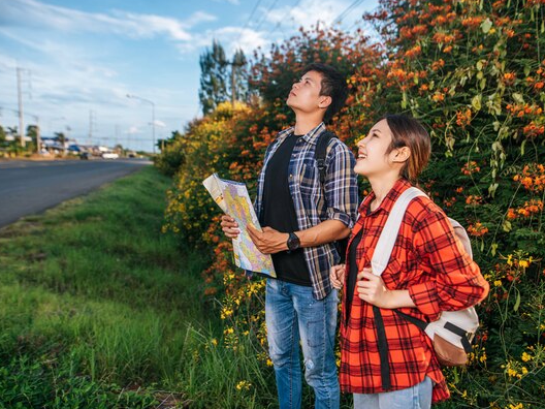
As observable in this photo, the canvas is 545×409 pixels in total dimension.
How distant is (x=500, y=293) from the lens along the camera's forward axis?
2.28m

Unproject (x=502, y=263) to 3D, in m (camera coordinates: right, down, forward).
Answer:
(1.37, 0.35, 2.20)

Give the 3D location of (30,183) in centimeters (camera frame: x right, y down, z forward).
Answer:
(-828, -73, 1308)

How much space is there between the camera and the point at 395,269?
1.31 meters

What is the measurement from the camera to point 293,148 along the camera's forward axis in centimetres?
206

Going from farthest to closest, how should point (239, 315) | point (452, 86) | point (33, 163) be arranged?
1. point (33, 163)
2. point (239, 315)
3. point (452, 86)

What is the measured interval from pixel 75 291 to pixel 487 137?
14.6 ft

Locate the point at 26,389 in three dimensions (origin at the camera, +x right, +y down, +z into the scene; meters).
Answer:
(-1.42, 1.07, 2.20)

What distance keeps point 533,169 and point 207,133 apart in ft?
28.6

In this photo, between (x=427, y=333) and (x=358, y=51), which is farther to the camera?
(x=358, y=51)

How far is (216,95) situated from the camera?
3968 cm

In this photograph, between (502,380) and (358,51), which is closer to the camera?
(502,380)

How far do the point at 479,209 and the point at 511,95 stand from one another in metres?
0.84

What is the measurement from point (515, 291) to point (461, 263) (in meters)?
1.34

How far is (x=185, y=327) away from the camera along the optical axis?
150 inches

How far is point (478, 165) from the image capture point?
259 centimetres

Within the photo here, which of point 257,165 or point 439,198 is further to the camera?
point 257,165

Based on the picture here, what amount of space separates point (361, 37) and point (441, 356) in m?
4.97

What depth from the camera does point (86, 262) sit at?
16.7 feet

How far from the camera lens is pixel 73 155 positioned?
5187cm

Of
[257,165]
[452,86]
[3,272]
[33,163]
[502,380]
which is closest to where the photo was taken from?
[502,380]

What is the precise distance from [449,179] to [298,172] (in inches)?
54.8

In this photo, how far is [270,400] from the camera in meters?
2.51
